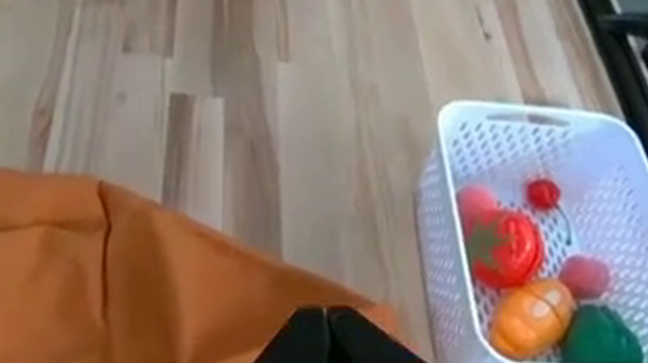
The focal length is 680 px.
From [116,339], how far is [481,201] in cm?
27.0

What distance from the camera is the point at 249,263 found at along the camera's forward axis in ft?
1.457

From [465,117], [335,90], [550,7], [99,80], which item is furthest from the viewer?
[550,7]

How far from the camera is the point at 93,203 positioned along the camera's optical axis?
44.3 cm

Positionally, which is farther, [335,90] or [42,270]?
[335,90]

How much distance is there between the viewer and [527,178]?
1.780ft

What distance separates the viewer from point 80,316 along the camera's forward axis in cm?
40.6

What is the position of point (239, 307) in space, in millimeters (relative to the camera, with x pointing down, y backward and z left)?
(79, -422, 53)

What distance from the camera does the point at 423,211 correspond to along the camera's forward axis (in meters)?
0.501

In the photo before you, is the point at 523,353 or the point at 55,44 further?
the point at 55,44

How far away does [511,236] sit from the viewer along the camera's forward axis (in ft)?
1.522

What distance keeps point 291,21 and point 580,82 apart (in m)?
0.272

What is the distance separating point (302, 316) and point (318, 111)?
0.470 metres

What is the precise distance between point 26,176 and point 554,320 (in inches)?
14.14

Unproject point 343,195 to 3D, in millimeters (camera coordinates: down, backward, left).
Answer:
(11, -522, -14)

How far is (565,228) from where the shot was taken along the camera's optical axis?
1.755 ft

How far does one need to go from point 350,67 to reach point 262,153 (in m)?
0.128

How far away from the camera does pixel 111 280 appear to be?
421 millimetres

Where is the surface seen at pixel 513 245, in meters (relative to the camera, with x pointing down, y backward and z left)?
(0.043, -0.463, -0.125)

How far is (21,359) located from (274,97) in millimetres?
287

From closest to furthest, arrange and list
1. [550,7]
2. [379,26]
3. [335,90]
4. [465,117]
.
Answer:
[465,117], [335,90], [379,26], [550,7]

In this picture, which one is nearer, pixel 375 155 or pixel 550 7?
pixel 375 155

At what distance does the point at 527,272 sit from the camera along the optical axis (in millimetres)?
464
